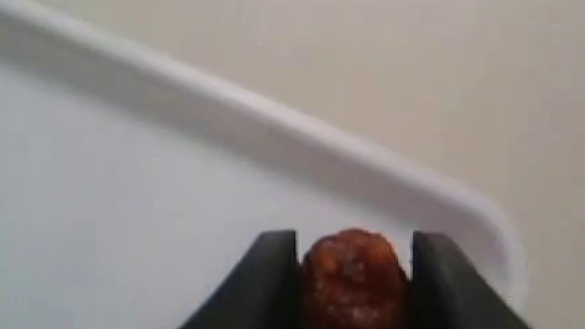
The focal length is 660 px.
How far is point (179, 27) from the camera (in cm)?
25.8
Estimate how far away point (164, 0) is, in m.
0.259
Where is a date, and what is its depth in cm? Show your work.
Location: (352, 316)
Opposite edges: (300, 314), (408, 317)
Size in pixels = √((408 - 300)² + (317 - 314)²) = 108 px
Actual size ≈ 1.8 cm
Distance = focal length × actual size / size in pixels = 660 × 1.8 / 108 = 11.0 cm
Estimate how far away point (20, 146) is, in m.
0.225
